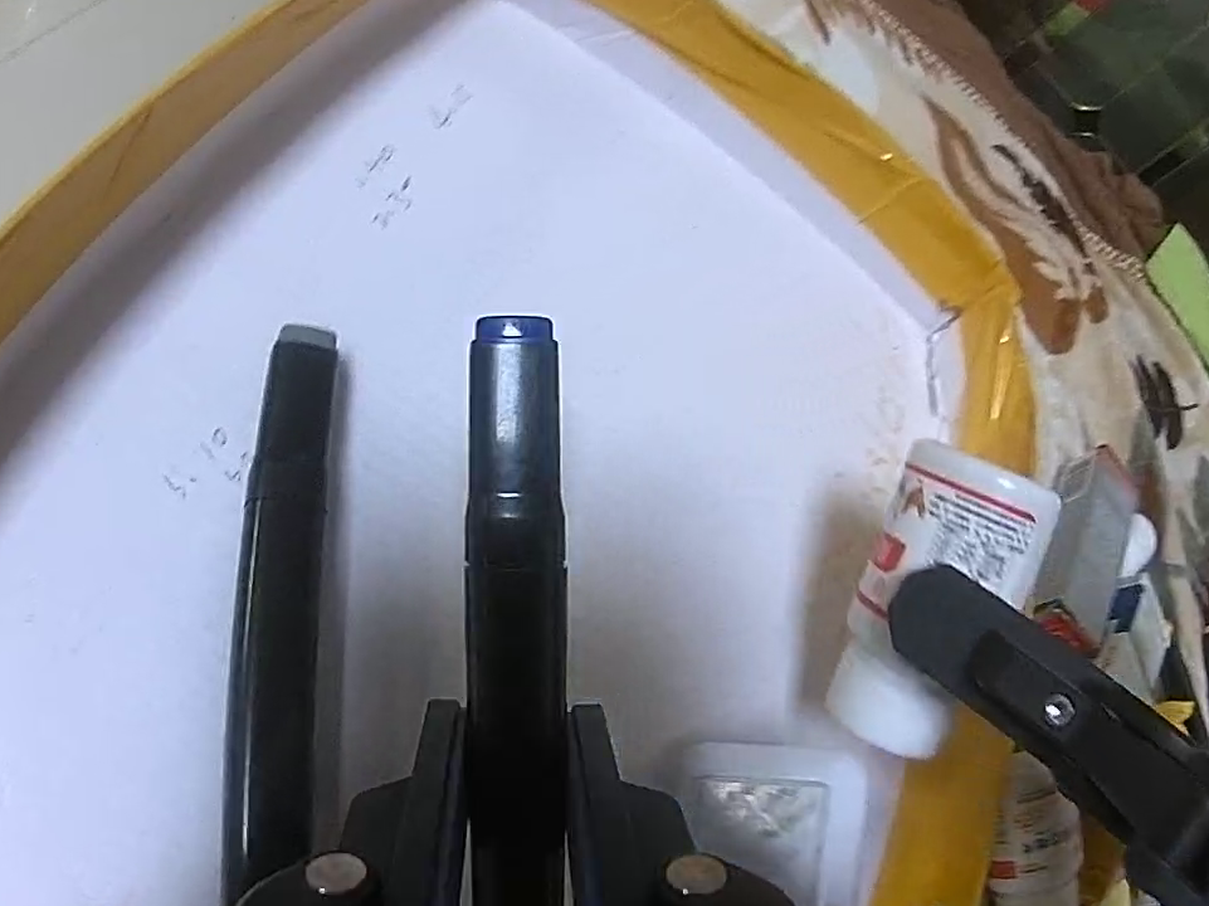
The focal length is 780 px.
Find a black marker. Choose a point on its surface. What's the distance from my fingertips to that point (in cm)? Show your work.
Where the fingertips would meet: pixel (513, 722), depth ~ 13.1 cm
Black marker: pixel (511, 405), depth ~ 11.0 cm
Forward = object depth - fingertip depth = 11.0 - 13.1 = -2.1 cm
Right of the fingertips ~ 0.0 cm
Down from the fingertips ~ -5.1 cm
Straight-line distance = sqrt(forward**2 + right**2 + down**2) = sqrt((-2.1)**2 + 0.0**2 + (-5.1)**2) = 5.5 cm
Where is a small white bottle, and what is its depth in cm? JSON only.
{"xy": [1036, 860], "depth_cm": 17.5}
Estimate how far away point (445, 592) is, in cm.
15.0
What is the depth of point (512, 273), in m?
0.179
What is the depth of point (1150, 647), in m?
0.211
